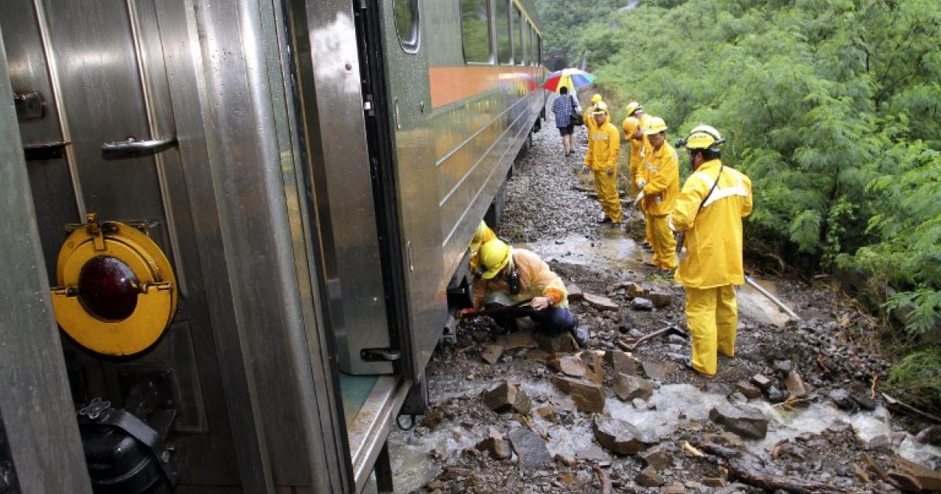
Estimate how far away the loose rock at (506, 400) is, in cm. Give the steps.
Edge pixels: (481, 396), (531, 399)
Physical size: about 31.4 cm
Size in pixels = sqrt((531 - 481)^2 + (399 - 396)^2) = 50 px
Focal length: about 660 px
Depth = focal length * physical size / size in pixels = 660 * 31.4 / 50 = 414.5 cm
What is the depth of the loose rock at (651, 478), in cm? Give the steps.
Edge pixels: (635, 479), (663, 479)
Physical size: about 14.9 cm
Size in pixels = 663 - 635 = 28 px
Depth = focal length * physical size / size in pixels = 660 * 14.9 / 28 = 351.2 cm
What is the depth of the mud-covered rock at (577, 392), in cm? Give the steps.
Edge pixels: (551, 382), (605, 392)
Physical size: about 35.0 cm
Size in pixels = sqrt((605 - 551)^2 + (392 - 382)^2) = 55 px
Depth = focal length * physical size / size in pixels = 660 * 35.0 / 55 = 420.0 cm
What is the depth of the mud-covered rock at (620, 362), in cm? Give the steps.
Edge pixels: (604, 359), (639, 363)
Physical size: about 25.4 cm
Size in pixels = sqrt((639 - 604)^2 + (363 - 359)^2) = 35 px
Depth = focal length * physical size / size in pixels = 660 * 25.4 / 35 = 479.0 cm
